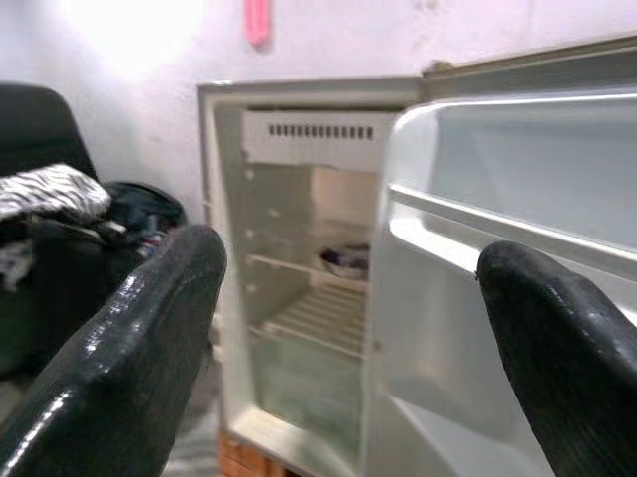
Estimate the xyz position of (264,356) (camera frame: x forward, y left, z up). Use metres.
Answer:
(0.921, 0.117, -0.277)

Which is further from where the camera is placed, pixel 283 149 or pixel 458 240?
pixel 283 149

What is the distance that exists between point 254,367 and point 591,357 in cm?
95.0

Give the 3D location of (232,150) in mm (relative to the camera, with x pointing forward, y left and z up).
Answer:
(777, 161, 166)

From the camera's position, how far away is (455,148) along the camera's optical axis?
403 millimetres

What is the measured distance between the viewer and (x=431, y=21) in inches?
35.16

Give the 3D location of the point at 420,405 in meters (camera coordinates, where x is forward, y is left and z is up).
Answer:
(0.473, -0.125, -0.202)

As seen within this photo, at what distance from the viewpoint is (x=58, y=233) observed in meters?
1.057

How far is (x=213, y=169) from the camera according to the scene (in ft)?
2.453

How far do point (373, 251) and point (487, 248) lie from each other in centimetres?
34.0

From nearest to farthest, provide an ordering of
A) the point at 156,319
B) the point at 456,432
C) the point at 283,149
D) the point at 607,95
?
the point at 156,319 < the point at 607,95 < the point at 456,432 < the point at 283,149

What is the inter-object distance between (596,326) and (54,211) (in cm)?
130.1

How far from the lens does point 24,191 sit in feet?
3.686

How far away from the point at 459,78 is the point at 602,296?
38.7cm

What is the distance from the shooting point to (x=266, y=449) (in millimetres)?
887

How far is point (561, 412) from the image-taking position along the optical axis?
6.9 centimetres

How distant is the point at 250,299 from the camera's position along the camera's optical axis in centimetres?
90.2

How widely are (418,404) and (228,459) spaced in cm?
71.0

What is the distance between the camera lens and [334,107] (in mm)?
666

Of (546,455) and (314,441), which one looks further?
(314,441)

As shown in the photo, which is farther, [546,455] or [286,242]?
[286,242]

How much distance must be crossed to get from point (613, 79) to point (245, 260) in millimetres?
709

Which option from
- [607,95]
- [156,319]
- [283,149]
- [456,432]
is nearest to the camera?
[156,319]
